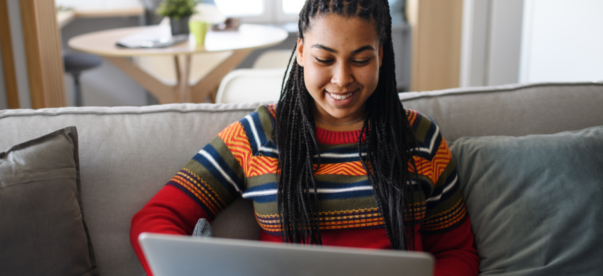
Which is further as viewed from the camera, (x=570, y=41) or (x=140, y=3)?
(x=140, y=3)

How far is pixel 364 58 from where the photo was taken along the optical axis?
0.91 m

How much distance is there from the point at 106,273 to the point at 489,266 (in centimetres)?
82

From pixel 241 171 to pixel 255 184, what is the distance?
0.05 meters

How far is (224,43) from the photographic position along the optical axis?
8.46ft

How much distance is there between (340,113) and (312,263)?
17.6 inches

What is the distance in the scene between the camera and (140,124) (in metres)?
1.15

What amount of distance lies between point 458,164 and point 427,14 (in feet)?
9.15

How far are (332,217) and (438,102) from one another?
0.52 m

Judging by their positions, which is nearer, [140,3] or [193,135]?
[193,135]

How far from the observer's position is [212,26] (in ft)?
9.98

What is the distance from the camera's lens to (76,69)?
317cm

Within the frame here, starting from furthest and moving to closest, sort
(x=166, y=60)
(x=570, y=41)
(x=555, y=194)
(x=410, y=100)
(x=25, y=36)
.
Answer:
(x=166, y=60), (x=570, y=41), (x=25, y=36), (x=410, y=100), (x=555, y=194)

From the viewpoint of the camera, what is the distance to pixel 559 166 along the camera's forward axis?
107cm

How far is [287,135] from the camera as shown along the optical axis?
102 centimetres

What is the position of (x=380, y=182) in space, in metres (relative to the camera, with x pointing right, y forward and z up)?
(0.15, 0.97, -0.09)

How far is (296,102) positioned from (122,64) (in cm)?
204

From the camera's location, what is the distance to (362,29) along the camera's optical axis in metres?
0.89

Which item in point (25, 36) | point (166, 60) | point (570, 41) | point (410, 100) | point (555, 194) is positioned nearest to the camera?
point (555, 194)

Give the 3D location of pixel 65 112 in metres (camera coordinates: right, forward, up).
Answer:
(-0.56, 1.15, 0.06)

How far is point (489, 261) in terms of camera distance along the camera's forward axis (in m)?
1.05

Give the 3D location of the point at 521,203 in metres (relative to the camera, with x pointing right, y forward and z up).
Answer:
(0.46, 1.06, -0.14)

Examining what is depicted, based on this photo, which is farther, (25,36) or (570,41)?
(570,41)
